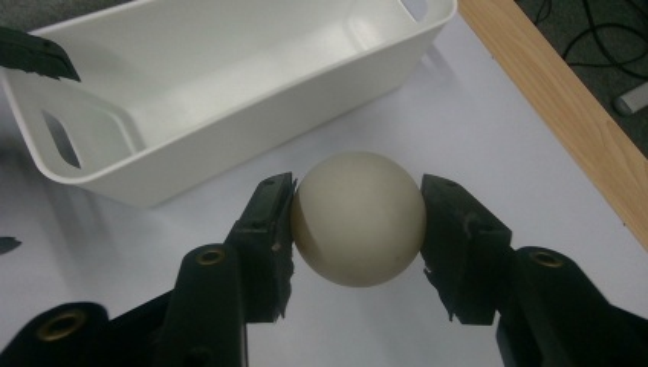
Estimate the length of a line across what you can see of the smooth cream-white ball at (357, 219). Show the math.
Physical size ≈ 3.7 cm
Edges: (292, 219), (424, 219)
Size in pixels = 424 − 292 = 132 px
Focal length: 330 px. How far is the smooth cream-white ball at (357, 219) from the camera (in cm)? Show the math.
Distance = focal length × physical size ÷ size in pixels = 330 × 3.7 ÷ 132 = 9.2 cm
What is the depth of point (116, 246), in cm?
24.9
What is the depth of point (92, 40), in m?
0.208
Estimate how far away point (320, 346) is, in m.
0.247
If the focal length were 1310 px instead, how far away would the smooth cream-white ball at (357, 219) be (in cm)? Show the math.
Distance = focal length × physical size ÷ size in pixels = 1310 × 3.7 ÷ 132 = 36.7 cm
